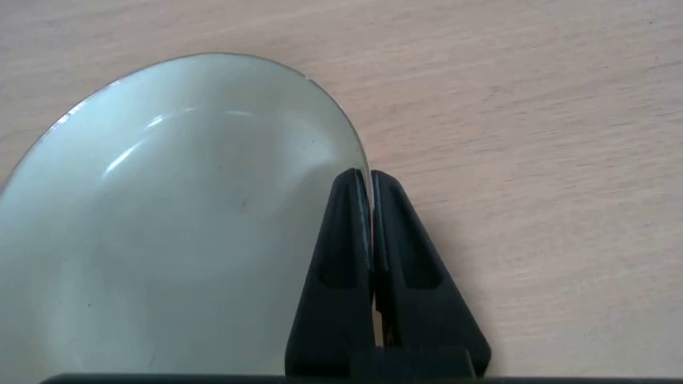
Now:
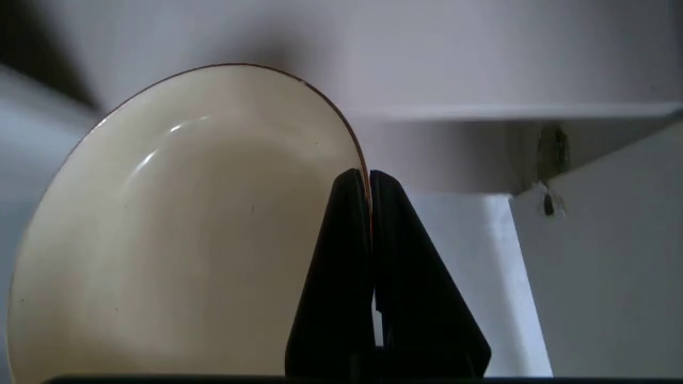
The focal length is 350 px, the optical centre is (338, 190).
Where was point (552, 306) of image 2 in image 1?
out of view
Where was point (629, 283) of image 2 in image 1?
out of view
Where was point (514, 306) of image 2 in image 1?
out of view
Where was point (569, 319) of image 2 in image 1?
out of view
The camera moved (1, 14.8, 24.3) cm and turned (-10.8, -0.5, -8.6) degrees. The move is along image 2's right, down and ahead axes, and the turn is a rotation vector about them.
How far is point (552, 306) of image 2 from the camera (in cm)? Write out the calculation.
Same point in image 1: out of view, so can't triangulate
Estimated depth ~ 42.8 cm
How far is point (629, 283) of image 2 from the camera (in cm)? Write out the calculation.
Same point in image 1: out of view, so can't triangulate
Estimated depth ~ 29.3 cm
